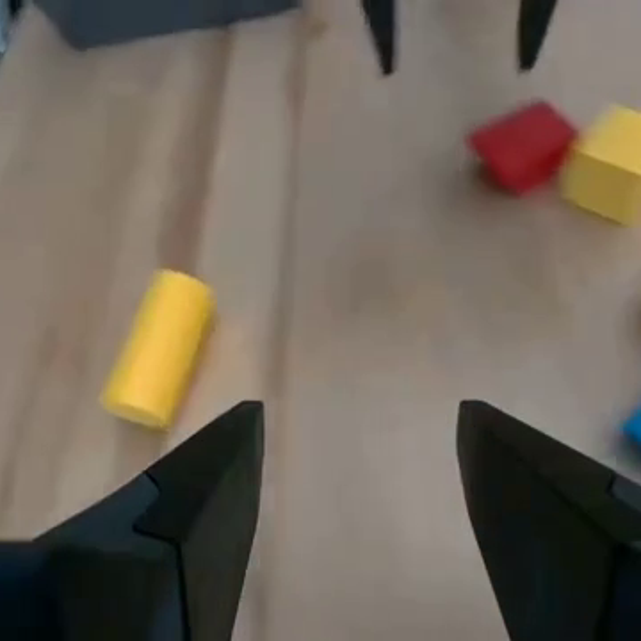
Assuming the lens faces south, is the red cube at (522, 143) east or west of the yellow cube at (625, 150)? east
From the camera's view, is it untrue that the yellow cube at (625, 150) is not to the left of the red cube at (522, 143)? no
